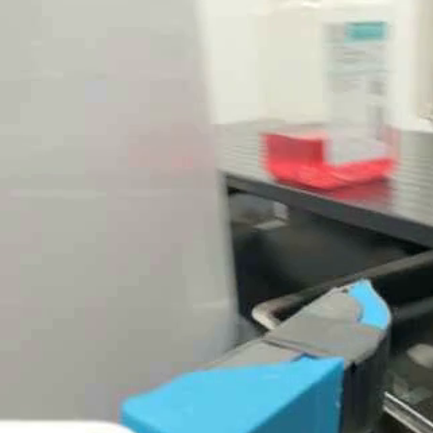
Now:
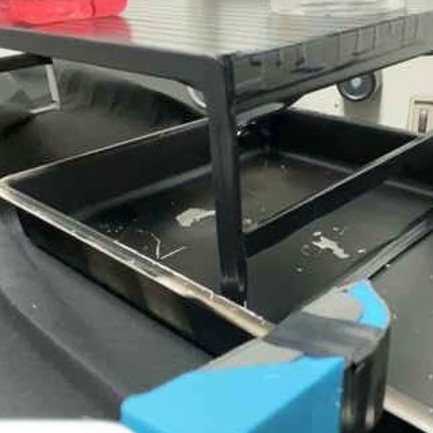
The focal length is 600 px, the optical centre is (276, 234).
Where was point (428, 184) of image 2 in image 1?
out of view
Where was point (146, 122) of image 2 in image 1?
[364, 244]
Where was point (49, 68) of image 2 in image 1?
hidden
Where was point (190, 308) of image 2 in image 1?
out of view
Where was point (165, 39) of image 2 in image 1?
out of view
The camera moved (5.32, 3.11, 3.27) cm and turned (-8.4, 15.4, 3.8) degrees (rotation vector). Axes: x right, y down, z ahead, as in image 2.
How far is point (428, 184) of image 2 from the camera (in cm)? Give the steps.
In image 1: out of view, so can't triangulate
Depth ≈ 46.1 cm
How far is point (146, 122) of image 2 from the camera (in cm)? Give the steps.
In image 1: (364, 244)
Lens distortion: small
Without the rotation = (364, 244) rotated by (8.4, -15.4, -3.8) degrees = (199, 155)
Shift in x = 199 − 146 = 53 px
Pixels from centre = 199 − 276 = -77 px
Depth = (focal length × move right − pixels from centre × move ahead) ÷ shift = (600 × 5.32 − (-77) × 3.27) ÷ 53 = (3192 − (-251.79)) ÷ 53 = 3443.79 ÷ 53 = 65.0 cm
